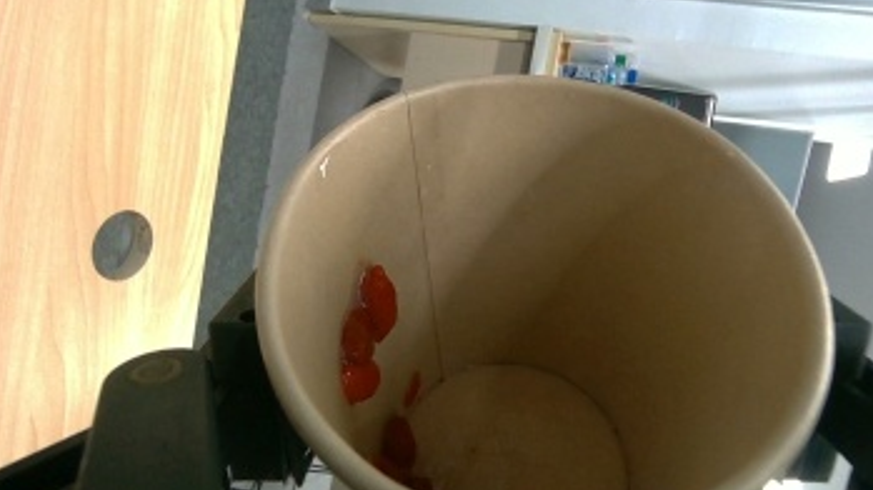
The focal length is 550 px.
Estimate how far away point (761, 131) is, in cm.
187.8
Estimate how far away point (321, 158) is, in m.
0.083
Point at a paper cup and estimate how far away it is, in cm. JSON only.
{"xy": [589, 243], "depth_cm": 12.0}
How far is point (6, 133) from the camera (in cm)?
28.9
